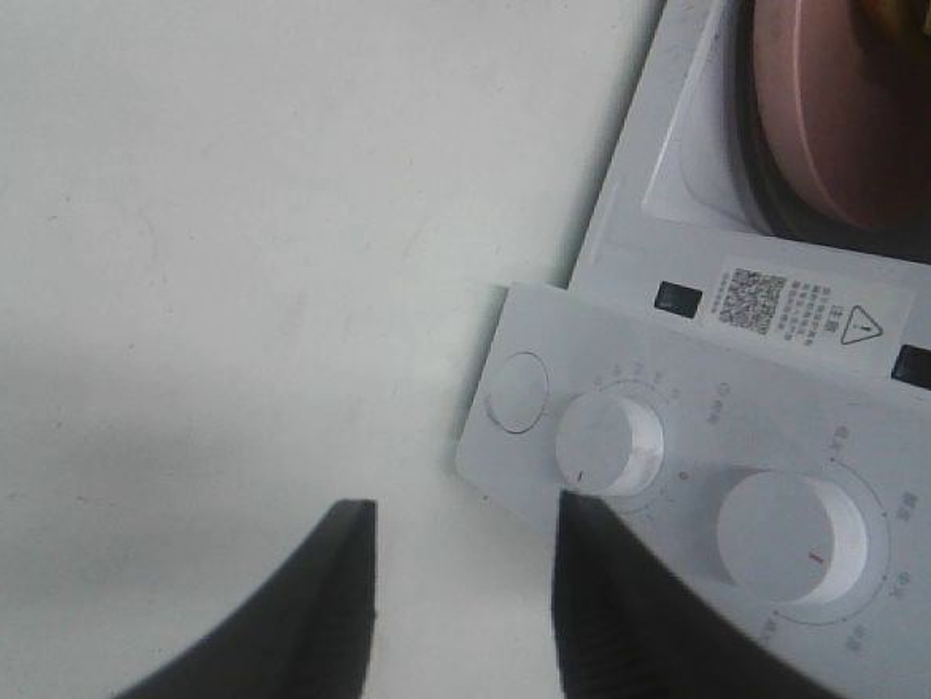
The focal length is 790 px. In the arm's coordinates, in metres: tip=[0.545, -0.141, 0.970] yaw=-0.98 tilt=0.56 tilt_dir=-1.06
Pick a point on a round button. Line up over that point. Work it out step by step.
Round button: at (609, 432)
Where the gripper would land: (137, 236)
Error right in the image ≈ 0.128 m
Error up in the image ≈ -0.064 m
Image right, in the arm's axes = (cos(yaw), sin(yaw)) = (cos(-0.98), sin(-0.98)) = (0.557, -0.830)
Image up, in the arm's axes = (-sin(yaw), cos(yaw)) = (0.830, 0.557)
Move = error right * image right + error up * image up = 0.128 * (0.557, -0.830) + (-0.064) * (0.830, 0.557) = (0.018, -0.142) m
Goal = tip + move = (0.545, -0.141) + (0.018, -0.142) = (0.563, -0.283) m
Distance to move = sqrt(0.018^2 + (-0.142)^2) = 0.143 m
Lined up to begin with (within 0.02 m)? 0.143 >= 0.02, so no
